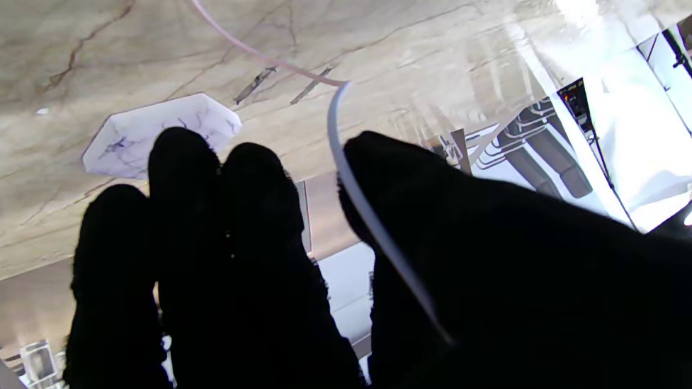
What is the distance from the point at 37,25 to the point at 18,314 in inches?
18.35

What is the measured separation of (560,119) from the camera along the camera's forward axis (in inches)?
46.95

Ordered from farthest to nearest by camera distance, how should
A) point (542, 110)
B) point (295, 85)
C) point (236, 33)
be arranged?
point (542, 110) > point (295, 85) > point (236, 33)

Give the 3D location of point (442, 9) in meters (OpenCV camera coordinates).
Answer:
(0.062, -0.121, 0.257)

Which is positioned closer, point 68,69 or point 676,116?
point 68,69

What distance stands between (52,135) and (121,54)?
2.83 inches

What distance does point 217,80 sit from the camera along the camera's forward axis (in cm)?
21.3

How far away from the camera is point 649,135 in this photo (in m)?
3.942

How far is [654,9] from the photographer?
0.541 meters

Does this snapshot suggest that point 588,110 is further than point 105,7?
Yes

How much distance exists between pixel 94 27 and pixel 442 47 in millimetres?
261

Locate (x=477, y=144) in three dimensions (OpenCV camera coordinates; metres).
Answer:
(0.354, -0.137, 1.099)

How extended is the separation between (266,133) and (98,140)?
0.480 ft

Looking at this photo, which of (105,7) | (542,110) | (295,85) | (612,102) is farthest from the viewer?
(612,102)

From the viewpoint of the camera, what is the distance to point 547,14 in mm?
363

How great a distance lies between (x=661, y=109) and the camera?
12.838 feet

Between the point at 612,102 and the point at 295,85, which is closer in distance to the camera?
the point at 295,85

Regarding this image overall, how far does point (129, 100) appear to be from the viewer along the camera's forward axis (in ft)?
0.627

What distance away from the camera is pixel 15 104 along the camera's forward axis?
15.3 cm

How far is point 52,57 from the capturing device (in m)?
0.139

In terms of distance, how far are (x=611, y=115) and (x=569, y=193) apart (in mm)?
3436

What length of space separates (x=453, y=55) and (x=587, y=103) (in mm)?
4242

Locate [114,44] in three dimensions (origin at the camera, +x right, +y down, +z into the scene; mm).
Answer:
(-95, -62, 149)
